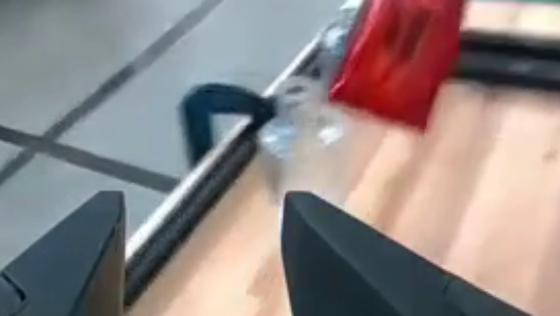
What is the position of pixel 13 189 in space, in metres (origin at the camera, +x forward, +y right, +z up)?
(2.026, -0.849, -0.106)

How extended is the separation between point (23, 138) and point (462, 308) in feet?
7.795

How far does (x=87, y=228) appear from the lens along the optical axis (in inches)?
3.35

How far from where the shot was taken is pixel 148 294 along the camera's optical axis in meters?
0.504

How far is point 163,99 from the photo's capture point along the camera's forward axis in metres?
2.386

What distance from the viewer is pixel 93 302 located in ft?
0.238

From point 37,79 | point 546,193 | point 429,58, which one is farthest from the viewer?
point 37,79

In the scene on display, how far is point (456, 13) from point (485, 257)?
0.236m

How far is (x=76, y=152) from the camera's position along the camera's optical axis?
2.156 metres

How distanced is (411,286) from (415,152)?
1.796ft

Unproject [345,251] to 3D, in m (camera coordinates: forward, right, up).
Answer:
(0.086, 0.008, -0.011)

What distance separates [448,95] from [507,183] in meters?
0.135

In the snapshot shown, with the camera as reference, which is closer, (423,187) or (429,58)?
(429,58)

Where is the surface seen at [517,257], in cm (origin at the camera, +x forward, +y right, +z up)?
(51.3, 16.3, -6.9)

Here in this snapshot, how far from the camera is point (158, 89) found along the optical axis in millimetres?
2455

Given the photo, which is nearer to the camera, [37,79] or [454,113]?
[454,113]

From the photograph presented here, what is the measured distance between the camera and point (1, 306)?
0.062 metres

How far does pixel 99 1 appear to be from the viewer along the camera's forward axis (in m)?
3.203

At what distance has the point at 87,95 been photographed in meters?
2.460

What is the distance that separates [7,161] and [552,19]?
186.3cm

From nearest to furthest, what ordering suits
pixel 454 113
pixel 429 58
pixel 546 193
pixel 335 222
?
pixel 335 222, pixel 429 58, pixel 546 193, pixel 454 113

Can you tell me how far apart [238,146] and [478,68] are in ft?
0.824

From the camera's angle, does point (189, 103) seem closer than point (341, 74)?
No
